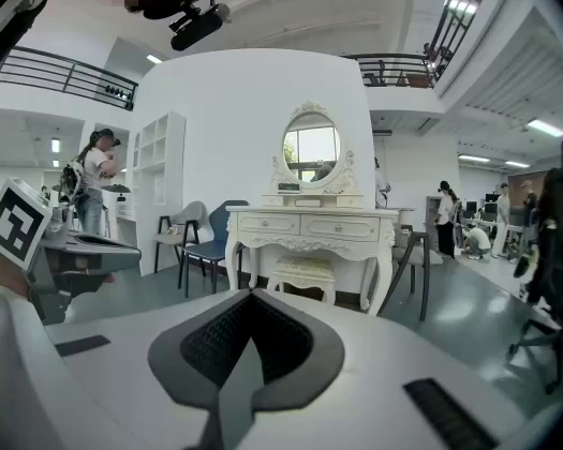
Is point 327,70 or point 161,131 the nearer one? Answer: Point 327,70, I think.
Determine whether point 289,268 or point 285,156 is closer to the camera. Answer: That's point 289,268.
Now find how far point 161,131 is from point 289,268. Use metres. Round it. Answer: Just about 2.1 meters.
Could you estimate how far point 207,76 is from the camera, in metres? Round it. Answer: It's 1.3 meters away.
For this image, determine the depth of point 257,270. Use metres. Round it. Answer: About 1.4 meters.
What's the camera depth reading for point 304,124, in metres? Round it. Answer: It's 1.2 meters away.
